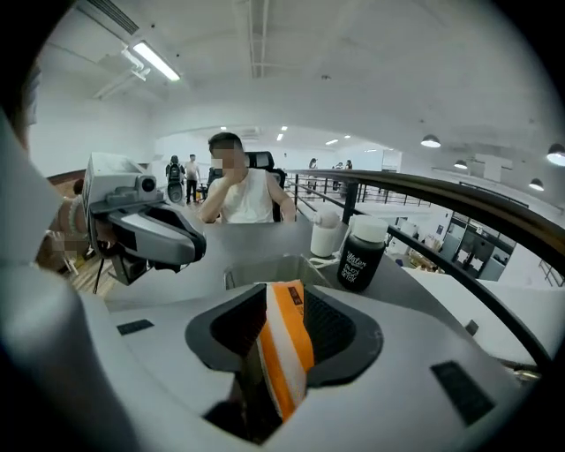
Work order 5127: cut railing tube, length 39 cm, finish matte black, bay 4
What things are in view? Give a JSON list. ["striped orange and white item", "gripper", "black bottle with white lid", "white cup", "grey tray", "table", "robot arm", "people", "chair", "railing", "ceiling lights"]
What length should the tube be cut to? 39 cm
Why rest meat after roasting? Resting lets the juices settle so the meat stays moist when it is cut.
Tell me which of point x=264, y=197 and the spot seen at x=260, y=268 sits nearer to the lens. the spot seen at x=260, y=268
Which sits further from the lens, point x=310, y=122 or point x=188, y=239? point x=310, y=122
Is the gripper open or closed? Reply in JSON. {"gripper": "closed on an object"}
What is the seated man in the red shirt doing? His top is white, not red; he's resting a hand on his face.
